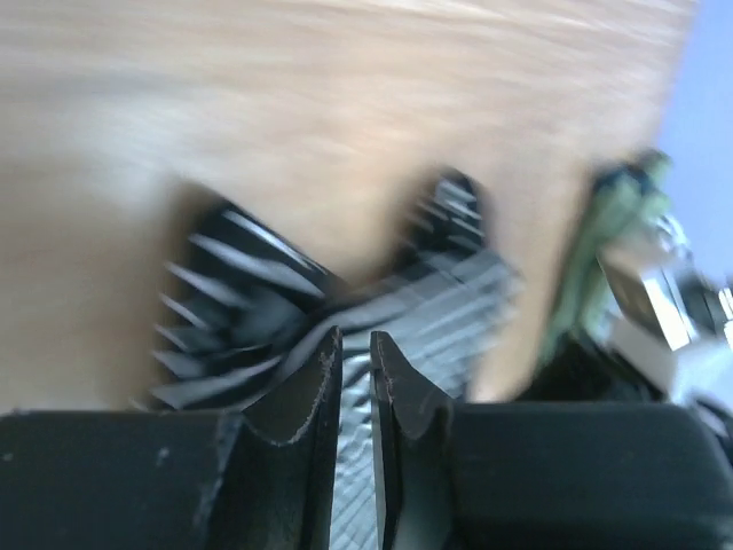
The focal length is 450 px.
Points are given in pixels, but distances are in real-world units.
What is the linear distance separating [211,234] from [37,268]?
0.135 ft

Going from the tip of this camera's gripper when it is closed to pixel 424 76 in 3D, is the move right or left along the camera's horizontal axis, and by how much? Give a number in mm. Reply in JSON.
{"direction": "right", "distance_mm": 25}

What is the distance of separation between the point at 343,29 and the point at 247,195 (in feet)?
0.196

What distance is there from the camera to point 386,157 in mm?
174

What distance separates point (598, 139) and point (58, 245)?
360mm

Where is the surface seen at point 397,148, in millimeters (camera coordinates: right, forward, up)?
(12, 177, 51)

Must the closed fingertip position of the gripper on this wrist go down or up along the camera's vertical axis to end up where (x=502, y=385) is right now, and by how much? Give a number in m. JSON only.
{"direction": "down", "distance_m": 0.073}

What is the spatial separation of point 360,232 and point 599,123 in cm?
25.4

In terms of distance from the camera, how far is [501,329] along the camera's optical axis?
0.331 meters

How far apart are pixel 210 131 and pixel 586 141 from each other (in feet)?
0.971

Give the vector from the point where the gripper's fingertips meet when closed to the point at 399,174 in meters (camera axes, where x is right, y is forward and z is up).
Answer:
(0.016, 0.034, 0.060)

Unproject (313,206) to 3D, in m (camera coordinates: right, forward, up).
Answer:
(-0.019, 0.155, 0.024)

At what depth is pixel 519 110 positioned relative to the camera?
0.238 metres

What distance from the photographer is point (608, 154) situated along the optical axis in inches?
14.78

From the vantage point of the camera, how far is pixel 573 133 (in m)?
0.303

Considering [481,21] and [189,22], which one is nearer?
[189,22]

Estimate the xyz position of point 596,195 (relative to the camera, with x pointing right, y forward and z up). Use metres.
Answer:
(0.184, 0.360, 0.066)

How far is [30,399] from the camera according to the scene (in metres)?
0.109

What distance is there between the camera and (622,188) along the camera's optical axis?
350mm

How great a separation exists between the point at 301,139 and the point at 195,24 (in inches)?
1.73

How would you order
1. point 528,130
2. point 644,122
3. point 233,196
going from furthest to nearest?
point 644,122
point 528,130
point 233,196

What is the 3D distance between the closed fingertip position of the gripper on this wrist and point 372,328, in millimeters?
26

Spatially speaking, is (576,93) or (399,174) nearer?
(399,174)

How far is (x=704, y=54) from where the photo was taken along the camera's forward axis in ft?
1.546

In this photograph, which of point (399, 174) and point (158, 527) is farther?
point (399, 174)

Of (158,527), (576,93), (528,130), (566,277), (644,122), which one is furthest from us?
(644,122)

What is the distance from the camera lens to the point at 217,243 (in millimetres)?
128
